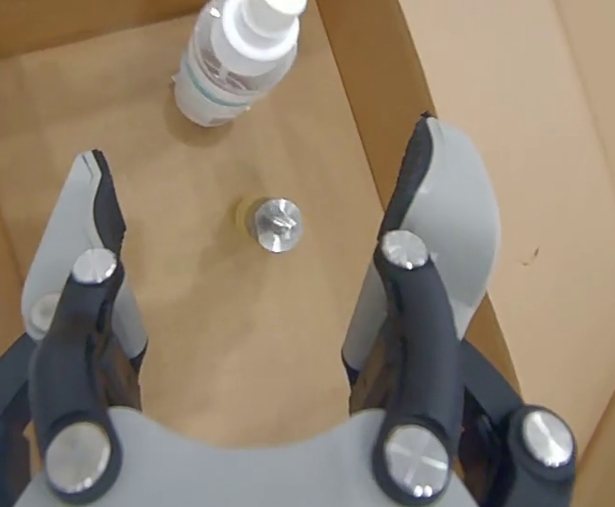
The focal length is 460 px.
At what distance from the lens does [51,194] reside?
0.22 meters

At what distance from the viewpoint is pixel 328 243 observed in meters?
0.28

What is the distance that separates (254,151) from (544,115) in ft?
0.63

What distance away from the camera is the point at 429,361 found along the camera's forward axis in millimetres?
76

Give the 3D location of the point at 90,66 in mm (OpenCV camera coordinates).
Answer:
(-117, -97, 218)

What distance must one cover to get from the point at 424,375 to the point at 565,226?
10.47 inches

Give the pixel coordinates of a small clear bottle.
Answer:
[235, 59]

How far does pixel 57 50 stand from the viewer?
211 millimetres

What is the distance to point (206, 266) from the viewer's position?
0.25 meters

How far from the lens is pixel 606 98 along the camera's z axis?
1.141ft

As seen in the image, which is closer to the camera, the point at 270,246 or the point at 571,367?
the point at 270,246

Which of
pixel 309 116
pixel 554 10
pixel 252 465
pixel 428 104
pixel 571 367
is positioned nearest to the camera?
pixel 252 465

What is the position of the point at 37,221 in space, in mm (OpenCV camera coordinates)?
(-139, -14, 221)

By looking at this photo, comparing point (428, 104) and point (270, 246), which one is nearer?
point (428, 104)

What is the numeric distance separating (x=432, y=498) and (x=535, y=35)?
0.33 meters

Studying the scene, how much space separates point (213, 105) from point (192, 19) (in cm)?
8.6

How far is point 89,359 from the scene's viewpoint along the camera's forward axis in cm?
7.4

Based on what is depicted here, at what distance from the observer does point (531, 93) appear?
0.925 ft
